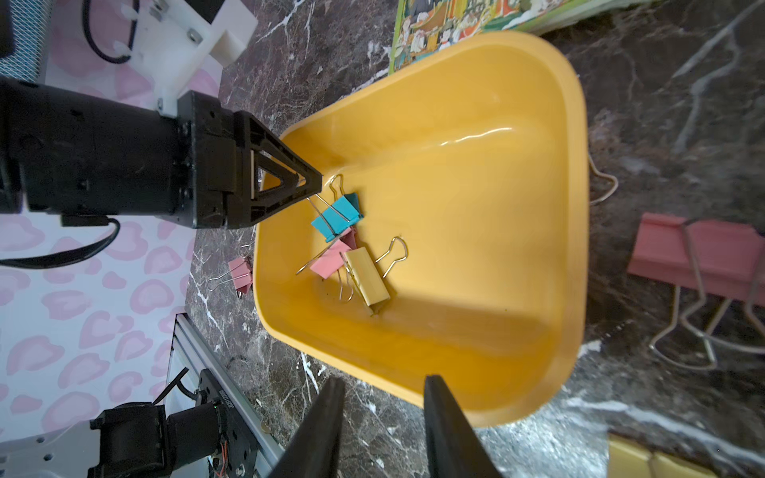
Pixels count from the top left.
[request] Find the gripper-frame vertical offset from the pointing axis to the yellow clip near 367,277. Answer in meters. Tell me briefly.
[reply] It's 0.036 m down in the gripper's frame.
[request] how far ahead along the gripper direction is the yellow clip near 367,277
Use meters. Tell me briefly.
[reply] It's 0.121 m.
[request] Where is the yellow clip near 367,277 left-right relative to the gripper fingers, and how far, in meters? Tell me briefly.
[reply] From here, 0.012 m to the left.
